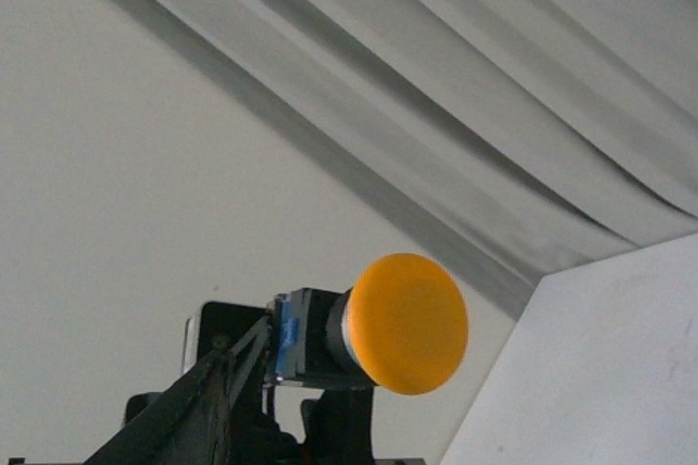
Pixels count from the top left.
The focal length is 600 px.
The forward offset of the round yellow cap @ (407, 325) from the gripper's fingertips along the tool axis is 3.6 centimetres.
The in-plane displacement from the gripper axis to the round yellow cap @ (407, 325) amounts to 0.6 centimetres left and 2.4 centimetres down.
